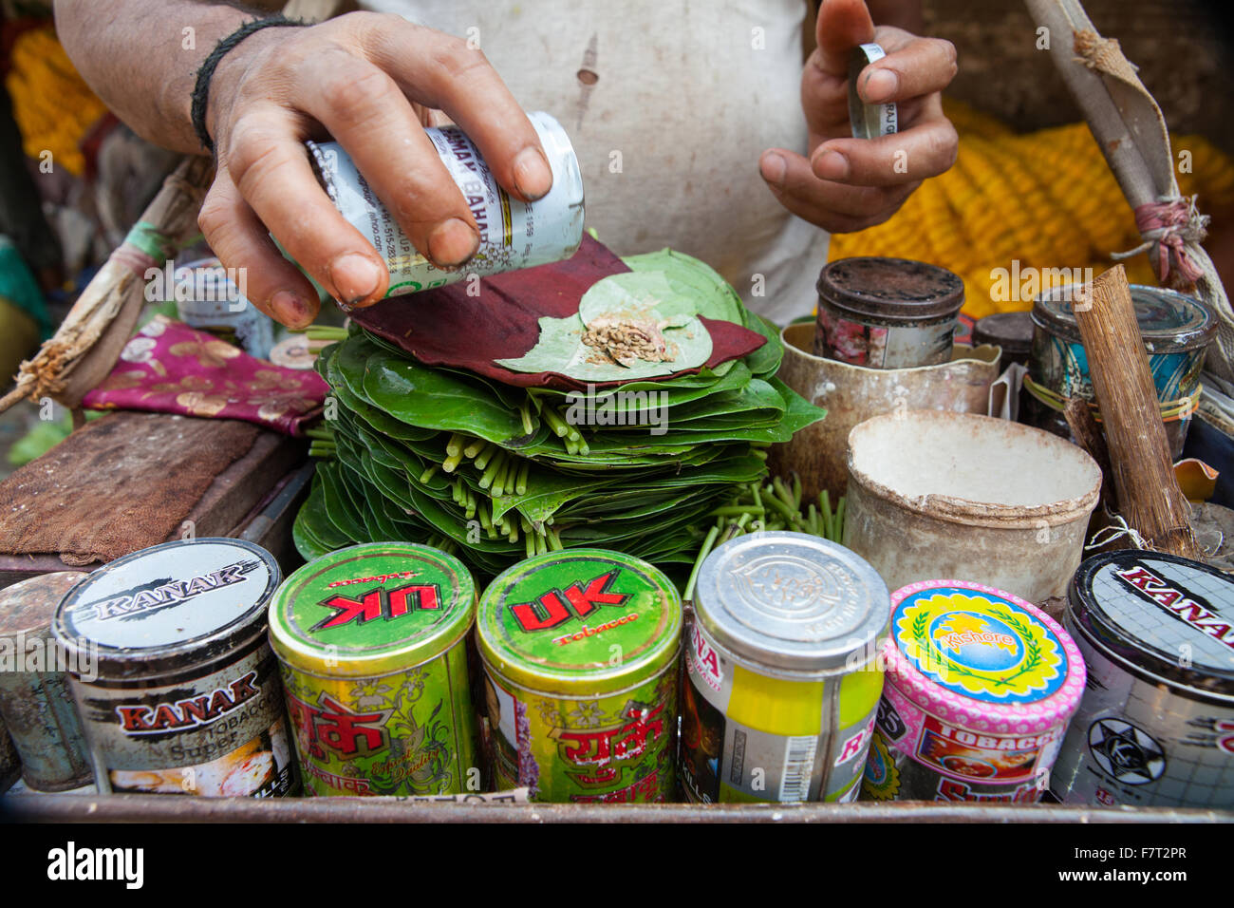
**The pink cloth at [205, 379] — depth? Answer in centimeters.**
Its depth is about 51.1 centimeters.

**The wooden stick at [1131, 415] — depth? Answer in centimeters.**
Its depth is about 37.3 centimeters.

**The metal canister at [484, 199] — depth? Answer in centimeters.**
Its depth is about 31.0 centimeters.

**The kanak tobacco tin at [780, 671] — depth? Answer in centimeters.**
Its depth is about 27.2 centimeters.

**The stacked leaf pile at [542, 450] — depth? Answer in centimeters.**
Its depth is about 33.2 centimeters.

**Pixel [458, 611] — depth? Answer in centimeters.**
Its depth is about 30.2 centimeters.

